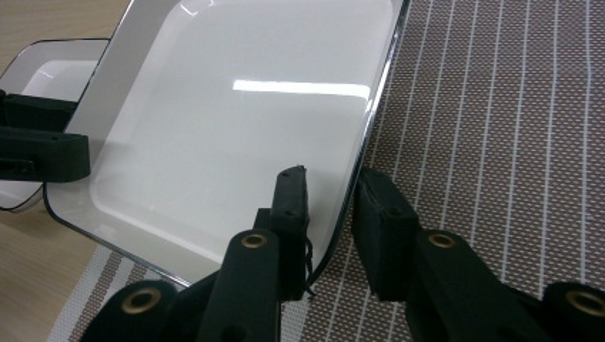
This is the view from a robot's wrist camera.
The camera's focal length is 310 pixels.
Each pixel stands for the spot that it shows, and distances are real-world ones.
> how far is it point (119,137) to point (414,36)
~17.8 centimetres
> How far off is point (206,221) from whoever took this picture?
~12.0 centimetres
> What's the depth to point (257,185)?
~11.8 centimetres
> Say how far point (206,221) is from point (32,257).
~19.3 centimetres
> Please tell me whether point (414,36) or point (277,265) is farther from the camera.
point (414,36)
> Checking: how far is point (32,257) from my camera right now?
~22.2 centimetres
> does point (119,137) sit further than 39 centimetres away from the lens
no
